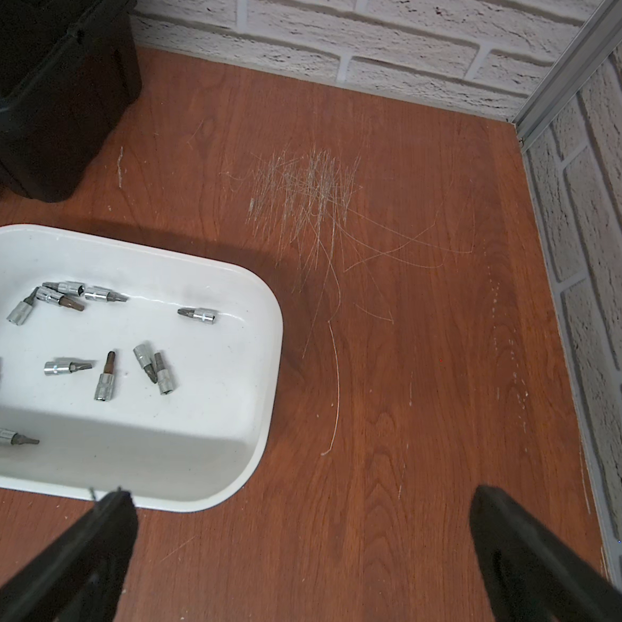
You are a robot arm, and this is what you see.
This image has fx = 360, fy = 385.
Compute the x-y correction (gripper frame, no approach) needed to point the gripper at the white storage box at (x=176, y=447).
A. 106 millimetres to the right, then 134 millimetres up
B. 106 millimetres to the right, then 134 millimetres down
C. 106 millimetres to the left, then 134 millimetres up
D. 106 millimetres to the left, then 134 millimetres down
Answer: D
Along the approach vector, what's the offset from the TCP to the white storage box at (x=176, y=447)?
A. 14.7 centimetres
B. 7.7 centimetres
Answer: A
